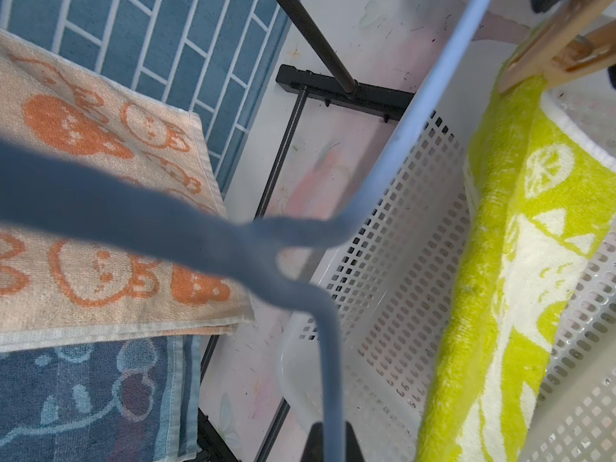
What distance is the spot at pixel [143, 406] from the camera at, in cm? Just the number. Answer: 28.0
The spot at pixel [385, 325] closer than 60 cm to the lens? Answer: yes
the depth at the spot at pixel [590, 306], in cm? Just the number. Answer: 23.0
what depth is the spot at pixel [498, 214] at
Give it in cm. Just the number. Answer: 16.1
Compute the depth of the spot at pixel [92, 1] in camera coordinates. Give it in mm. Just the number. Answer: 376
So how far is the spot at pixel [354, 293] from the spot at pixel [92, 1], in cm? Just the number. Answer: 42.6
